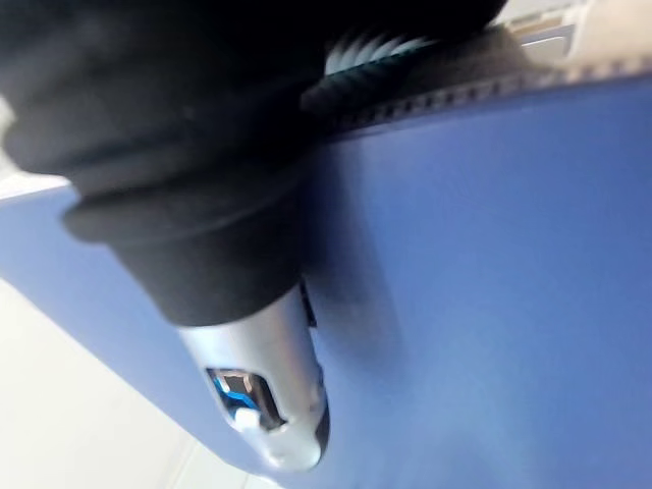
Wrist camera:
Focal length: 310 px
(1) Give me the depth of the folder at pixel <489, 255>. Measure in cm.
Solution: 6.0 centimetres
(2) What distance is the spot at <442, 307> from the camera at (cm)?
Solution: 7.2 centimetres
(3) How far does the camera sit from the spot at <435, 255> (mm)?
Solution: 64 millimetres
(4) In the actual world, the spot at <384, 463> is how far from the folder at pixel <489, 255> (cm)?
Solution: 12.4 centimetres
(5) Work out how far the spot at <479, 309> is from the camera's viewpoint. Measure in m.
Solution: 0.068 metres
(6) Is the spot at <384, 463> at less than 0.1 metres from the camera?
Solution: Nope
